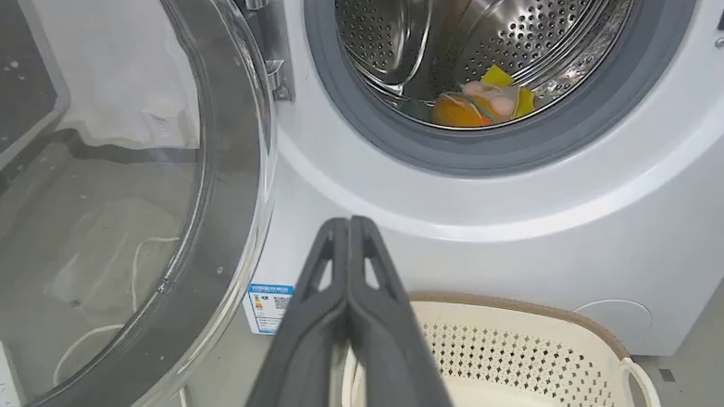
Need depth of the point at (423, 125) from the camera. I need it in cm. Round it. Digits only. 51
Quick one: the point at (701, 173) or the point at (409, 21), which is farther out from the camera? point at (409, 21)
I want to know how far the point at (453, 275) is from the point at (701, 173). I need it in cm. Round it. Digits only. 29
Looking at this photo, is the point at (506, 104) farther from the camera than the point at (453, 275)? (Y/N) Y.
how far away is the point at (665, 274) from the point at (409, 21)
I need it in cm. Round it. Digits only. 54
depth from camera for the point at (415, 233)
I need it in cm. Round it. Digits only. 54
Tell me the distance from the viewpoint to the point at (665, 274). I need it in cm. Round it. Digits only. 53
